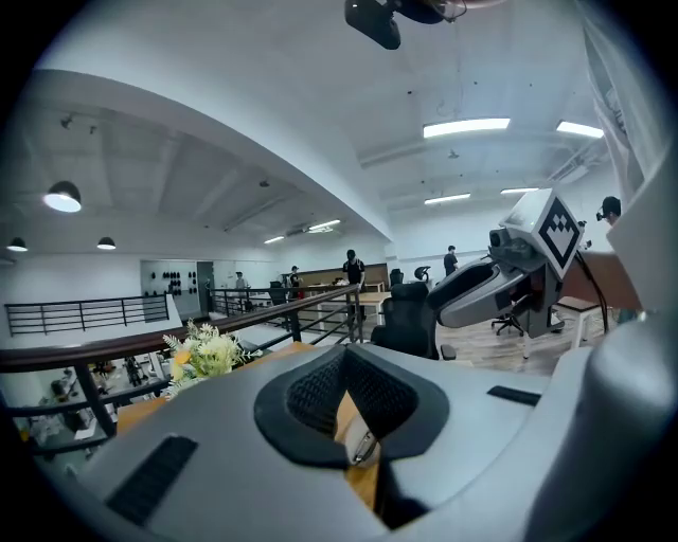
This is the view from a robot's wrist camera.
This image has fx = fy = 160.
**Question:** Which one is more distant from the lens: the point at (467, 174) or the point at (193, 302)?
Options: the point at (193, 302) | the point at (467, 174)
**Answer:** the point at (193, 302)

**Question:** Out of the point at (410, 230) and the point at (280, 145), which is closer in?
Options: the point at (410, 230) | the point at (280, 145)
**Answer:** the point at (280, 145)

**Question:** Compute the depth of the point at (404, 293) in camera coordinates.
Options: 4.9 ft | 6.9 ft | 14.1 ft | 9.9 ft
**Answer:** 4.9 ft

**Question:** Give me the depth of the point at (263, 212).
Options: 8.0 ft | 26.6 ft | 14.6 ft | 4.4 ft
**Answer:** 14.6 ft

